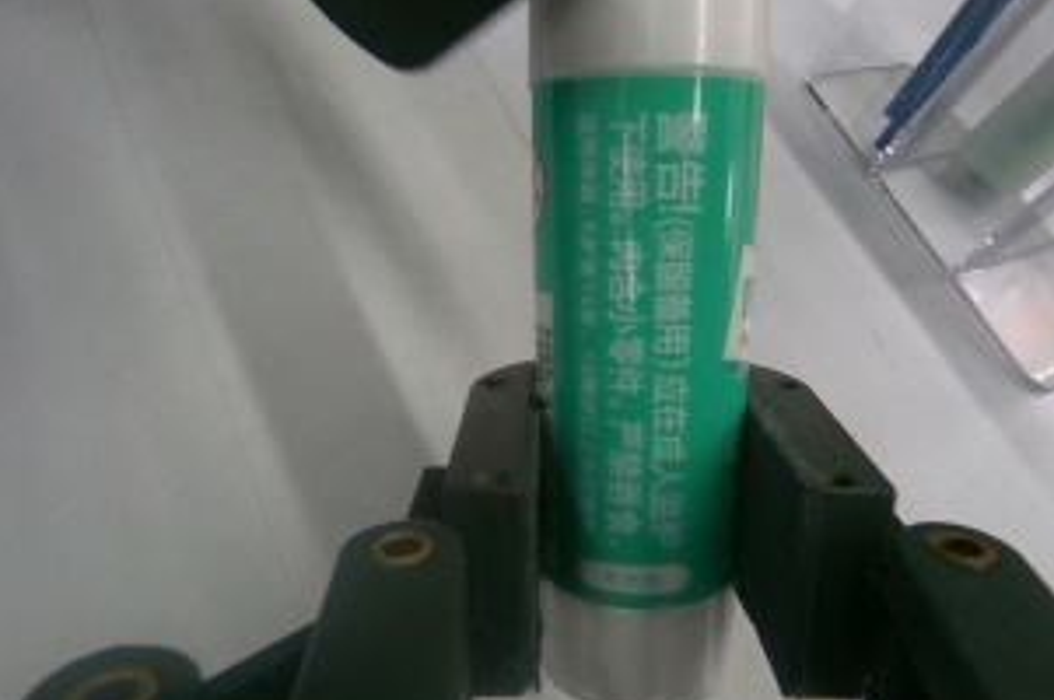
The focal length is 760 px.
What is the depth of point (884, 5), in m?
0.295
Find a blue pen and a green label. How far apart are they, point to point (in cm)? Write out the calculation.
Blue pen: pixel (950, 43), depth ~ 21.6 cm
Green label: pixel (646, 138), depth ~ 7.7 cm
Gap in the image plane ~ 12.5 cm
Depth gap = 21.6 - 7.7 = 13.9 cm
Total distance = sqrt(gap in the image plane**2 + depth gap**2) = sqrt(12.5**2 + 13.9**2) = 18.7 cm
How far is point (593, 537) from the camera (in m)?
0.088
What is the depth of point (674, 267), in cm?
8.0
